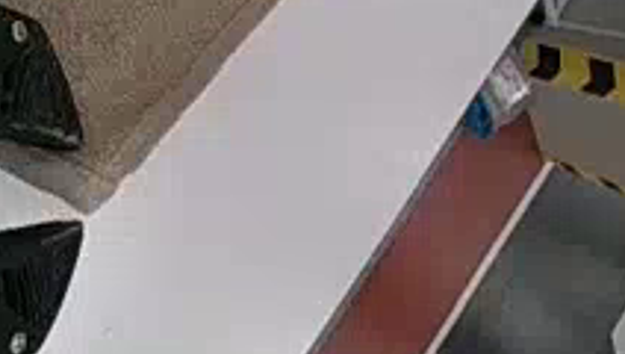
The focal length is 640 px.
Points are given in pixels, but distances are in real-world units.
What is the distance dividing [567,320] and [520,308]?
46.31 inches

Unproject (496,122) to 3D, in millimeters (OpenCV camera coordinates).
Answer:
(609, -180, 2139)

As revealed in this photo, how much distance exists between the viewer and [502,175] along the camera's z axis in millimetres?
2677

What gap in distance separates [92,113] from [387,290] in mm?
2189

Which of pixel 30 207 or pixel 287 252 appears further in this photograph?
pixel 287 252

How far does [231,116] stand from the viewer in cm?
29.9

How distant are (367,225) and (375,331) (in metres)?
2.050

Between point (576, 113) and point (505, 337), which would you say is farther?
point (505, 337)

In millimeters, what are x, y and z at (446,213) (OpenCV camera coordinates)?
(503, 140, 2426)

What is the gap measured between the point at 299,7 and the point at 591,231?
418.9 cm

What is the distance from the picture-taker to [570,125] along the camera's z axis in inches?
97.46

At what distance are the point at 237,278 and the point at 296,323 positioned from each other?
76mm

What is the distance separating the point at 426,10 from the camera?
380mm

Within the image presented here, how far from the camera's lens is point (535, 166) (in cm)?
292.2

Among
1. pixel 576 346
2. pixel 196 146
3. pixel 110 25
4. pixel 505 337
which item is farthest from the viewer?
pixel 576 346

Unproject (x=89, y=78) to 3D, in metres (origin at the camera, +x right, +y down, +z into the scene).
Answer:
(-0.076, -0.034, 0.217)

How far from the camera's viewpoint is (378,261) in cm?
219.7

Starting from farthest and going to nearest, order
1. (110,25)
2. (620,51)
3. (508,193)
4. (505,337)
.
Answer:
(505,337)
(508,193)
(620,51)
(110,25)

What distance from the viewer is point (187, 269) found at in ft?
1.043

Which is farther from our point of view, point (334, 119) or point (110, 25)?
point (334, 119)

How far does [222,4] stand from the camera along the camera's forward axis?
0.248 m

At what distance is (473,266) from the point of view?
9.314 ft

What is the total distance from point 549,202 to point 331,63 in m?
3.165
